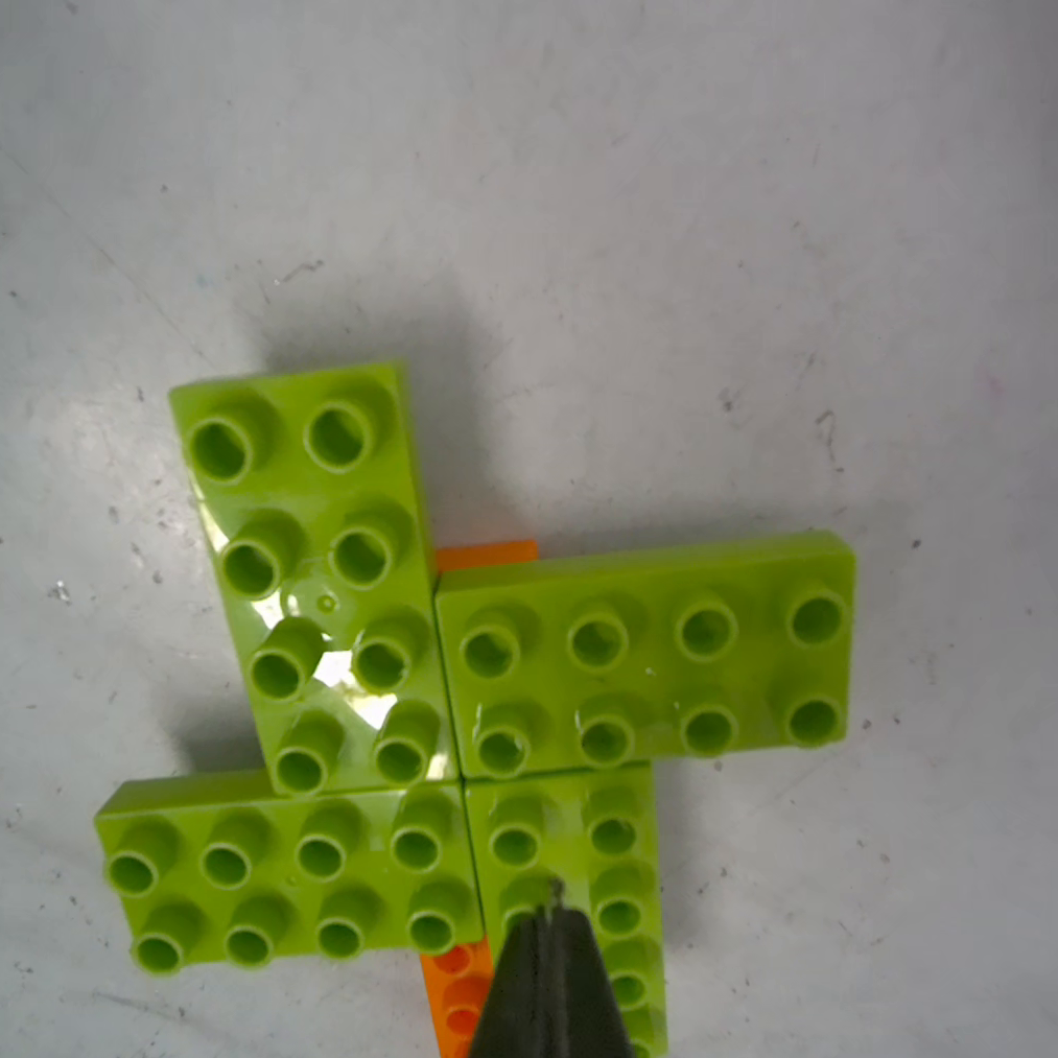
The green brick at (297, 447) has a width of 30 millimetres.
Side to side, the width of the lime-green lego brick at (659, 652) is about 31 millimetres.
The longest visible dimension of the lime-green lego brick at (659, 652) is 61 millimetres.
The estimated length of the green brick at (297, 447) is 61 millimetres.
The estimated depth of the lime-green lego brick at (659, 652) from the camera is 107 millimetres.
